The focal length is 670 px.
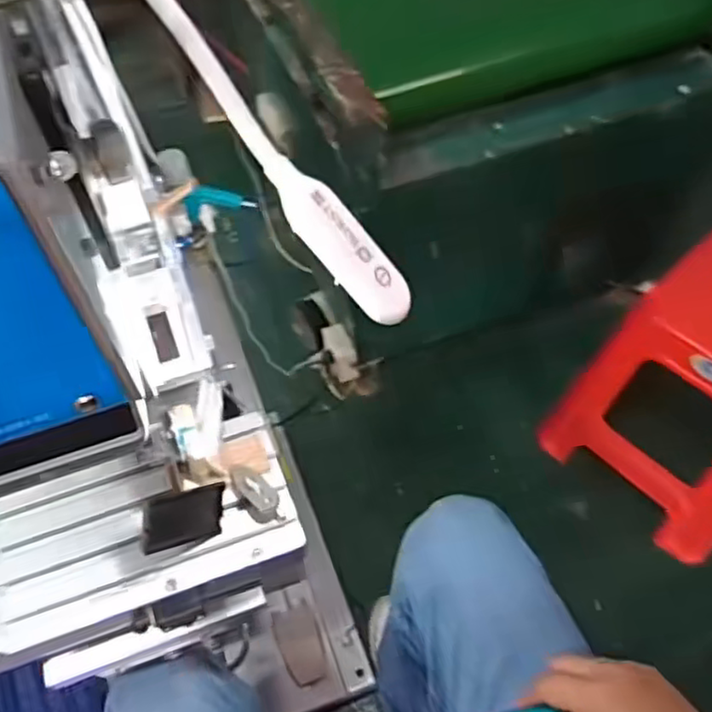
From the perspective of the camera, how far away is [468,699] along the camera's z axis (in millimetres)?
627

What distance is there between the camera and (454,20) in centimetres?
123.1

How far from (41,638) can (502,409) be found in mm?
1086

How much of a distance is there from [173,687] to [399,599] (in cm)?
25.0

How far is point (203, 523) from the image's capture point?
529 mm

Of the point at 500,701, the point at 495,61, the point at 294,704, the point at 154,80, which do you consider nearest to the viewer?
the point at 500,701

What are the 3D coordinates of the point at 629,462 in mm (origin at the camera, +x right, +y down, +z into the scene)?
(492, 194, 1260)

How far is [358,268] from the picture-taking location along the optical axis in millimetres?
293

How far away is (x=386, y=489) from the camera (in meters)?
1.458

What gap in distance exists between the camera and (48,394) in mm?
234

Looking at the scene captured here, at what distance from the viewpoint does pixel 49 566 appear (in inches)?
20.94

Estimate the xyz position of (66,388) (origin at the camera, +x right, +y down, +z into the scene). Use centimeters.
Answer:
(-10.4, 1.2, 23.6)

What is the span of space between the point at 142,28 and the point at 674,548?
1.987 m

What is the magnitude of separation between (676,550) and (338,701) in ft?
2.200

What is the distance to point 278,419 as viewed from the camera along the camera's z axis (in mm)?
1389

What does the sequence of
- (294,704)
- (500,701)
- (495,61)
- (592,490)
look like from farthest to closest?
(592,490) → (495,61) → (294,704) → (500,701)

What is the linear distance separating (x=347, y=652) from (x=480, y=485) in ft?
1.487

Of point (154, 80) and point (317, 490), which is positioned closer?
point (317, 490)

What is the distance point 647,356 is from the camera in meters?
1.122

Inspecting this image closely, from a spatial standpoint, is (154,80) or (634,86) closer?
(634,86)

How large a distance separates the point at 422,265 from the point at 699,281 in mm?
492

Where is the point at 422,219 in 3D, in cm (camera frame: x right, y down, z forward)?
(12.8, -27.0, 134.6)

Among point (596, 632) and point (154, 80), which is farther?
point (154, 80)
